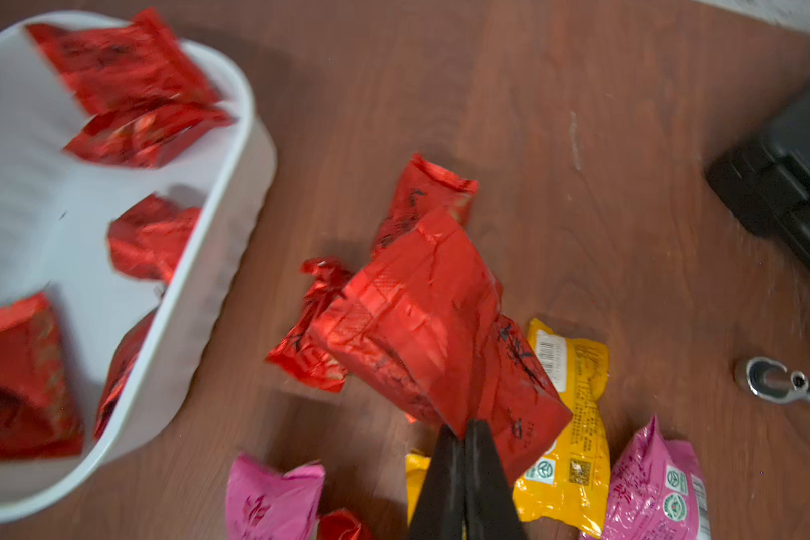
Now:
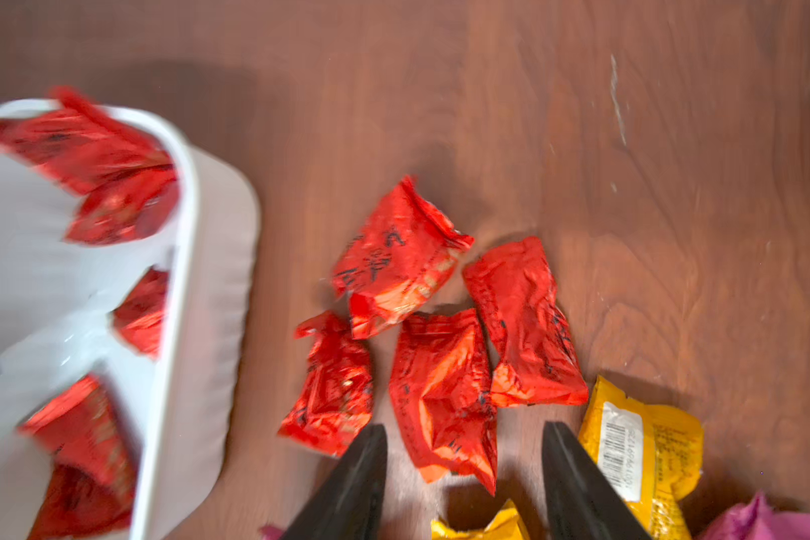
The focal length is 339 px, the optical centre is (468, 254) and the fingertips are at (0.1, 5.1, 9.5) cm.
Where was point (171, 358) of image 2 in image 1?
[191, 259]
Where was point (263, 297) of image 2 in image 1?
[262, 241]
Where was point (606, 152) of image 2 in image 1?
[565, 173]
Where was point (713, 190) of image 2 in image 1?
[634, 211]
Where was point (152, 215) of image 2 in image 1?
[172, 146]
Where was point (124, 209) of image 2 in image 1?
[149, 131]
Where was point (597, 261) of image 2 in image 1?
[555, 247]
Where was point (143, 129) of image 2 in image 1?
[201, 66]
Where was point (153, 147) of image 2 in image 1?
[202, 84]
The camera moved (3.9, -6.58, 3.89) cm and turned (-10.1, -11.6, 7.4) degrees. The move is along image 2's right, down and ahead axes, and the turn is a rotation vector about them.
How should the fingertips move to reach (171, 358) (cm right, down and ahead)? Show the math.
Match in image 1: (191, 259)
Lens distortion: small
Without the rotation = (191, 259) rotated by (10.1, 11.6, -7.4) degrees = (288, 229)
Disparity in y = 229 - 358 = -129 px
Pixels from centre = 229 - 254 = -25 px
Depth = (focal length · move down - pixels from centre · move ahead) / disparity = (339 · (-6.58) - (-25) · 3.89) / (-129) = (-2230.62 - (-97.25)) / (-129) = -2133.37 / (-129) = 16.5 cm
Right of the camera ≈ -14.5 cm
Down from the camera ≈ 4.8 cm
Offset = (right, down, depth) - fingertips = (-14.5, 4.8, 16.5) - (0.1, 5.1, 9.5) = (-14.6, -0.3, 7.0) cm
Would closing now pinch that exact spot? no
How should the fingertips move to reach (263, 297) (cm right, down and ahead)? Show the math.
Match in image 1: (262, 241)
Lens distortion: small
Without the rotation = (262, 241) rotated by (10.1, 11.6, -7.4) degrees = (341, 205)
Disparity in y = 205 - 297 = -92 px
Pixels from centre = 205 - 254 = -49 px
Depth = (focal length · move down - pixels from centre · move ahead) / disparity = (339 · (-6.58) - (-49) · 3.89) / (-92) = (-2230.62 - (-190.61)) / (-92) = -2040.01 / (-92) = 22.2 cm
Right of the camera ≈ -13.5 cm
Down from the camera ≈ 2.6 cm
Offset = (right, down, depth) - fingertips = (-13.5, 2.6, 22.2) - (0.1, 5.1, 9.5) = (-13.6, -2.5, 12.7) cm
Would closing now pinch that exact spot? no
